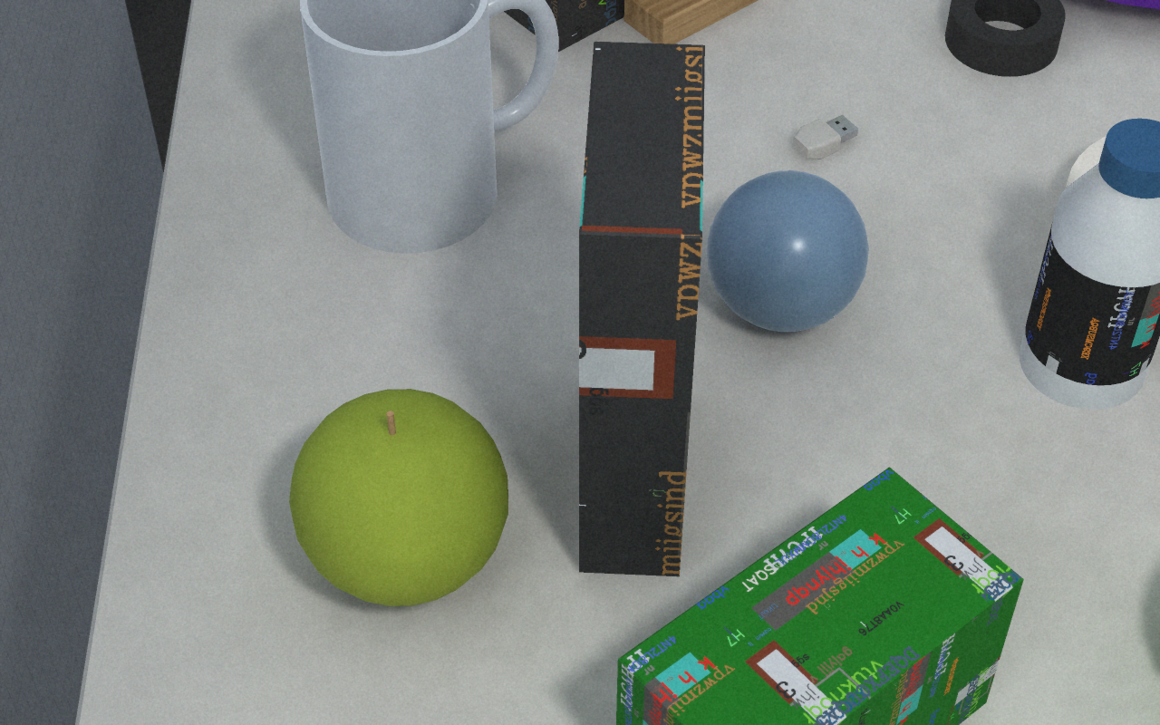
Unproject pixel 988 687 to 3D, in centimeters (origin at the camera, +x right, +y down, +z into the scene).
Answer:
(14.4, 11.4, 65.4)

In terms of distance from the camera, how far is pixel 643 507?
2.200ft

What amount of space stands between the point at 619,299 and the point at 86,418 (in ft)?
2.12

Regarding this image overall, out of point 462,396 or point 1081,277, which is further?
point 462,396

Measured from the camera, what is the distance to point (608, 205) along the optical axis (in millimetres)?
578

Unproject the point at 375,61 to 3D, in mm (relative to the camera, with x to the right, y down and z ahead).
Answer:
(-81, -120, 739)

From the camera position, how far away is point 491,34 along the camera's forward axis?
36.25 inches

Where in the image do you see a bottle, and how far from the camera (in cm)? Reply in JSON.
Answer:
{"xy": [1100, 278], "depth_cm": 70.5}

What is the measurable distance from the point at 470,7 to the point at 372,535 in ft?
0.85

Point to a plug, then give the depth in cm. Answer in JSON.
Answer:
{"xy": [824, 137], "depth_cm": 85.4}

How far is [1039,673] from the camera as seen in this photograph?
673mm

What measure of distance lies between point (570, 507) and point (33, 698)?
0.43 metres

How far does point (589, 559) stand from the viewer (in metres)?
0.70

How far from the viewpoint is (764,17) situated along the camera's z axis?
93.0cm

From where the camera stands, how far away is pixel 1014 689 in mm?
669

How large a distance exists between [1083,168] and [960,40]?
0.372 feet

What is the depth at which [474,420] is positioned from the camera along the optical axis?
0.68 meters

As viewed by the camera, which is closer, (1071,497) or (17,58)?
(1071,497)

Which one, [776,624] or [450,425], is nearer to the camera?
[776,624]
